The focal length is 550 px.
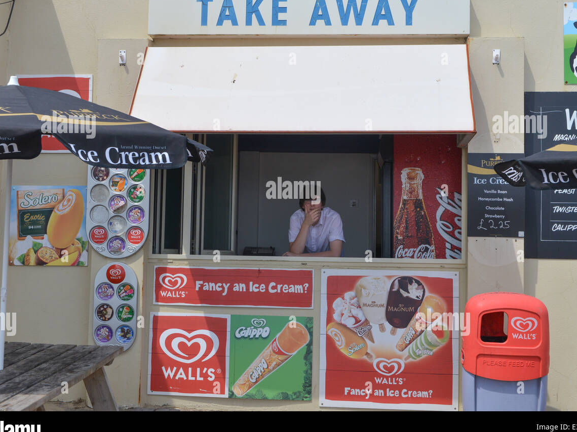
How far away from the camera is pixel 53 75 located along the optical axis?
16.7 ft

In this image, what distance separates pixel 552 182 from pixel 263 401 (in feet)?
9.46

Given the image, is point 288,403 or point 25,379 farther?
point 288,403

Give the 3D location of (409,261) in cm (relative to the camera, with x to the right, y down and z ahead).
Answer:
(103, 38, 467)

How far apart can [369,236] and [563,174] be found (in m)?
3.68

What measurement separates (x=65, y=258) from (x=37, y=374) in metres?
2.05

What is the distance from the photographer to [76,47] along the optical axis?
5102 millimetres

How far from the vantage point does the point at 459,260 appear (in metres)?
4.65

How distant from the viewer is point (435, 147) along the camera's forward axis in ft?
16.4

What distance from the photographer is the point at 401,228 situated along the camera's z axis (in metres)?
5.02

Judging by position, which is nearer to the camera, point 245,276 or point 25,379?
point 25,379

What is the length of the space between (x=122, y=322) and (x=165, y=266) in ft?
1.99

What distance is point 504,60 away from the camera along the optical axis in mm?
4652

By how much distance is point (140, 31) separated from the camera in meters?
5.06

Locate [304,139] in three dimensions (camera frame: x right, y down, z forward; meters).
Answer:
(0.20, -0.93, 6.76)

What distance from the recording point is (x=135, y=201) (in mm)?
4832

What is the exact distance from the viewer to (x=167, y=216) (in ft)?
16.7

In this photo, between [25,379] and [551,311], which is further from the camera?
[551,311]

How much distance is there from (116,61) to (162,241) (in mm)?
1652

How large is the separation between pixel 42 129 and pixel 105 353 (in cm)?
150

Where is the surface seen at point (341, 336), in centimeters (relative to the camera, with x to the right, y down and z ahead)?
(45, 102, 466)
